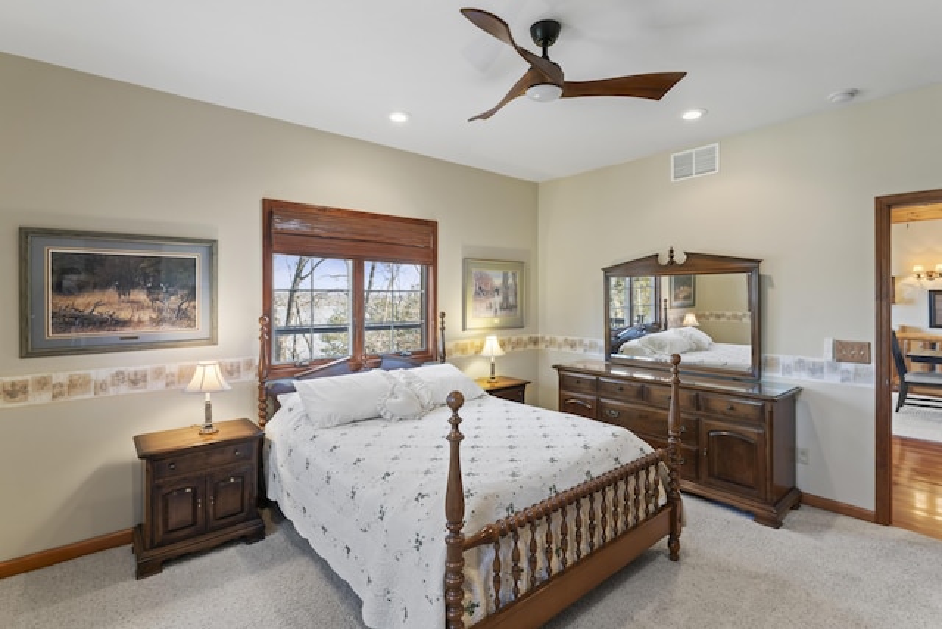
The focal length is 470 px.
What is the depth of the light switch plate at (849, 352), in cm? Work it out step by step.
Edges: (832, 351), (871, 353)
Physical size ≈ 27.7 cm
Size in the image = √((871 - 832)² + (353 - 351)²) = 39 px
Depth = focal length × physical size / size in the image = 470 × 27.7 / 39 = 333.8 cm
